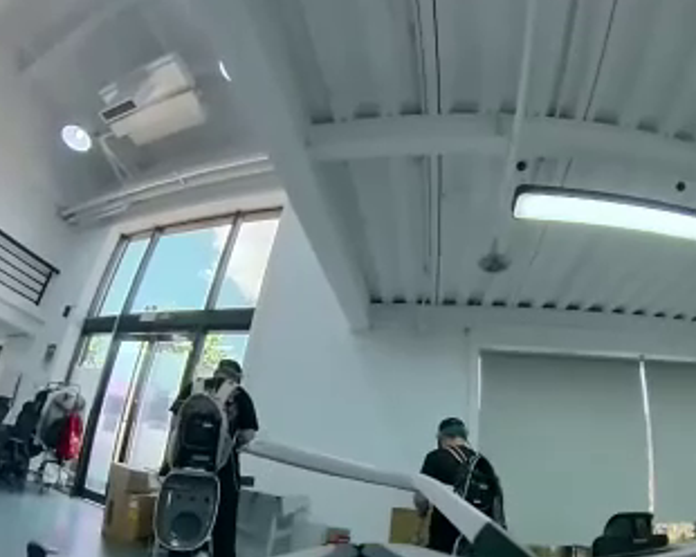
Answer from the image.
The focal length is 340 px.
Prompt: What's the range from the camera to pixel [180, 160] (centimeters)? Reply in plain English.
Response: The distance between the lens and pixel [180, 160] is 527 cm.

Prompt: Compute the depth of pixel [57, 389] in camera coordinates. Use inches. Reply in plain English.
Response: From where the picture was taken, pixel [57, 389] is about 140 in away.

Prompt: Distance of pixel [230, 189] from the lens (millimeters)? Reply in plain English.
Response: Looking through the camera, pixel [230, 189] is about 4977 mm away.

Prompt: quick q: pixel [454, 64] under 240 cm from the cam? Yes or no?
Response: yes

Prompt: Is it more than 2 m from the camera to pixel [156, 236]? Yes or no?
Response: yes

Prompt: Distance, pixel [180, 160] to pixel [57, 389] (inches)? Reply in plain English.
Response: Pixel [180, 160] and pixel [57, 389] sit about 154 in from each other.

